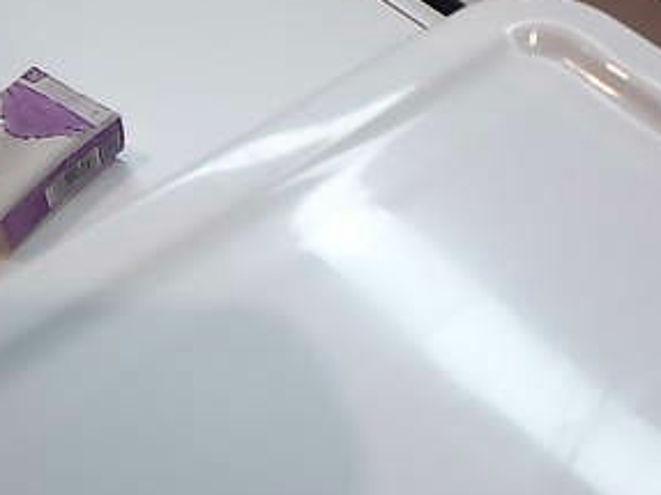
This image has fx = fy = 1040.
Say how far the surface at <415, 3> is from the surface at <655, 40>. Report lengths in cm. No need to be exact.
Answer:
12 centimetres.
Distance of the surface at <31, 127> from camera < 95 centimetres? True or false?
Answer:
True.
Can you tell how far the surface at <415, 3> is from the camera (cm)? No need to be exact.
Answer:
53 centimetres.
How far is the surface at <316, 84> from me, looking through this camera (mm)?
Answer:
495 millimetres.
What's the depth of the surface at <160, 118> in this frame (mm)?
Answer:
482 millimetres.
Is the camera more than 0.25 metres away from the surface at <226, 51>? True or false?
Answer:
True.
